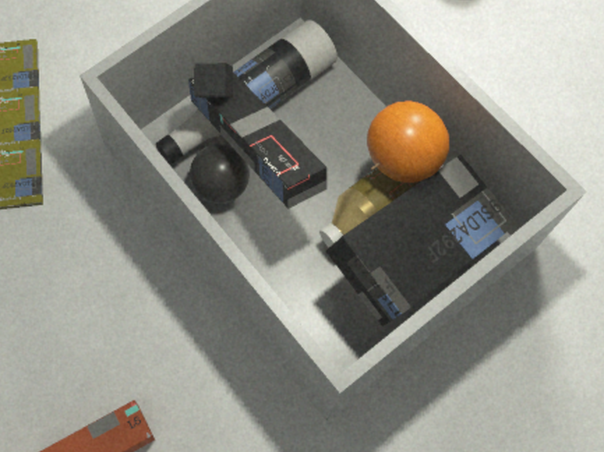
I'm wondering how far the block at (214, 80) is from the bottle at (265, 80). In cm, please. Tell me briefly.
=> They're about 11.1 centimeters apart.
Depth estimate for the surface at (240, 212), please. In cm, please. Tell me briefly.
=> Approximately 105.2 centimeters.
distance from camera to the bottle at (265, 80) (cm)? Tell me briefly.
=> Around 104.5 centimeters.
Which sits closer to the camera, the box at (420, 239) or the surface at (290, 113), in this frame? Tell me briefly.
=> Closer: the box at (420, 239)
Say whether the block at (214, 80) is located less than 220 centimeters from the camera that shot this.
=> yep
Please report the distance between the lens and the ball at (219, 173). In cm, please. Tell me briefly.
=> It's roughly 99.8 centimeters from the lens.
